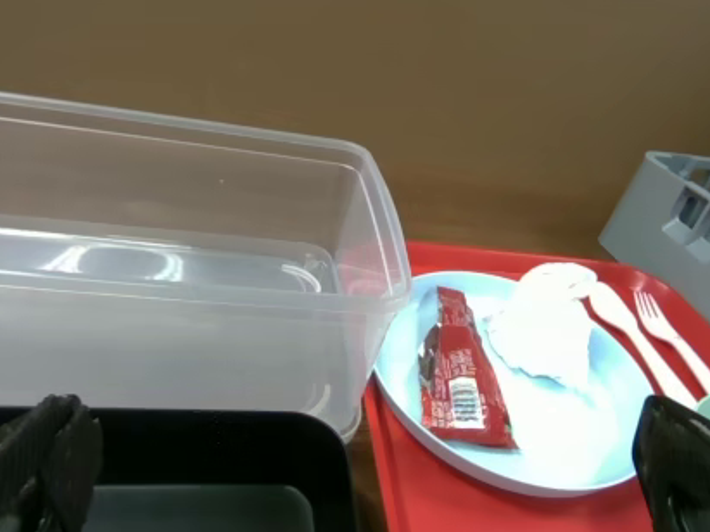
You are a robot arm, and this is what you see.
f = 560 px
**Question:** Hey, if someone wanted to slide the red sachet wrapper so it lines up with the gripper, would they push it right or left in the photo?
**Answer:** left

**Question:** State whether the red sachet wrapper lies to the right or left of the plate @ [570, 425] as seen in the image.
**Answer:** left

